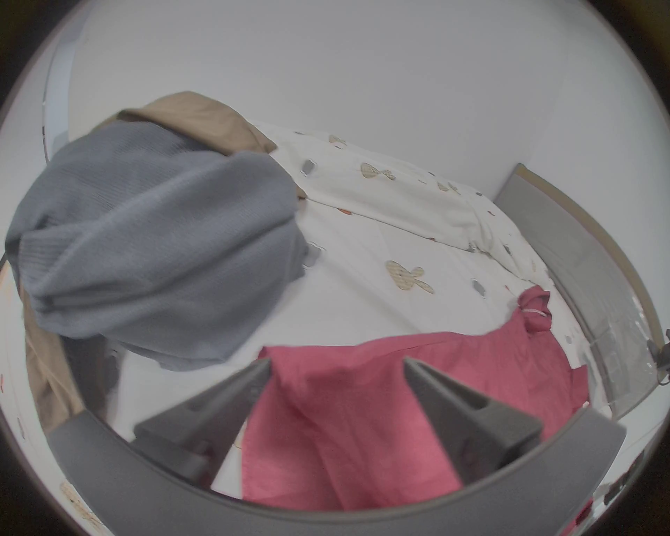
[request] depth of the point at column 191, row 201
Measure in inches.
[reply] Around 2.9 inches.
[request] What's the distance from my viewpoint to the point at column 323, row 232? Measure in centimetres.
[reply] Around 28.4 centimetres.
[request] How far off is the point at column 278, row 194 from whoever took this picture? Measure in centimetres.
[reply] Around 13.8 centimetres.
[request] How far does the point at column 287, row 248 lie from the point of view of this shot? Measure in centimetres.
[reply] Around 14.6 centimetres.
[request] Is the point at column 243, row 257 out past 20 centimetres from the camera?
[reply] No.
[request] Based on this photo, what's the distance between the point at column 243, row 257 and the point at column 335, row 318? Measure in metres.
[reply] Around 0.112 metres.
